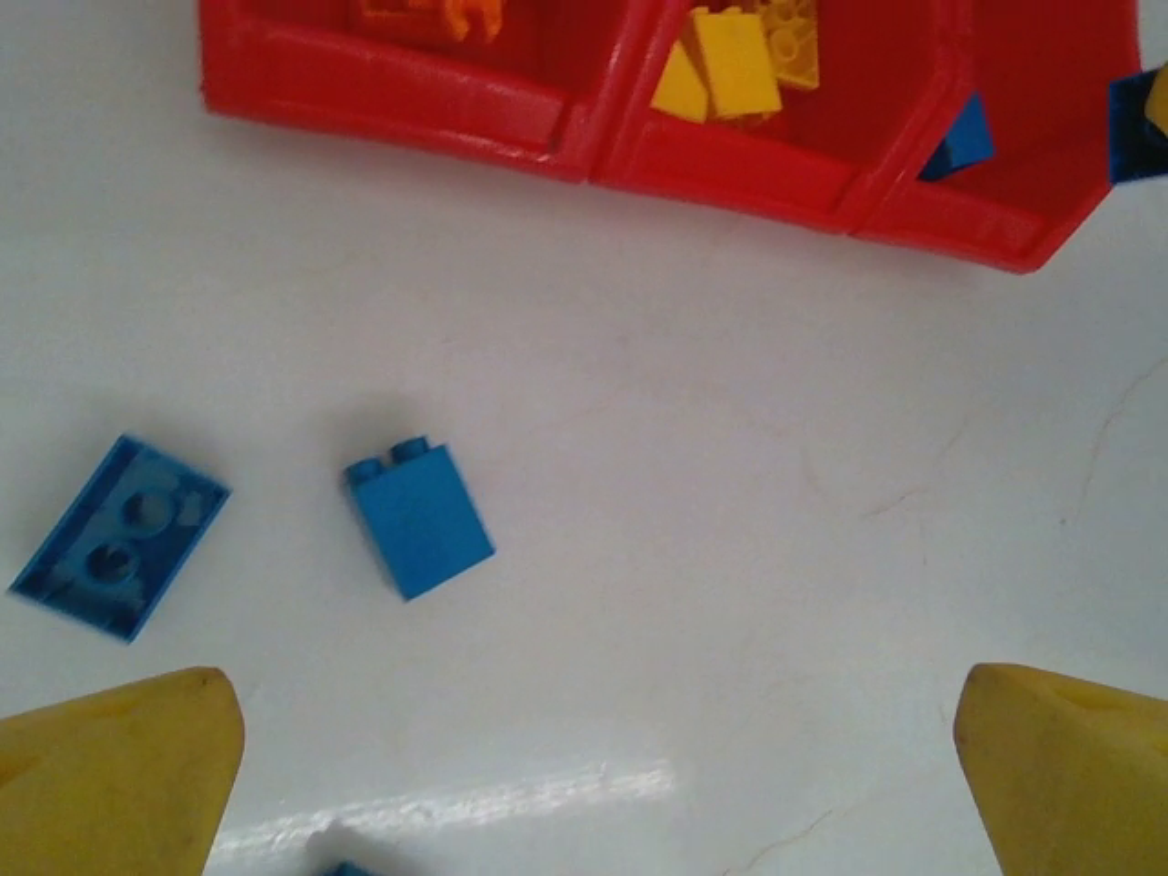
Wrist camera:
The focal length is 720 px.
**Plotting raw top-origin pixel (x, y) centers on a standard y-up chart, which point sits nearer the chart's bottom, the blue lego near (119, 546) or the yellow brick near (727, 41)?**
the yellow brick

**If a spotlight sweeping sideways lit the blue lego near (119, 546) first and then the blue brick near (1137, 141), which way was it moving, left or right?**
right

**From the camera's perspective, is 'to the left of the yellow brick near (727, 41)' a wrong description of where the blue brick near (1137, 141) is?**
yes

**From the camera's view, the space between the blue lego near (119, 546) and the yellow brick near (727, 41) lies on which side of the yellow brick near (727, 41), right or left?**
left

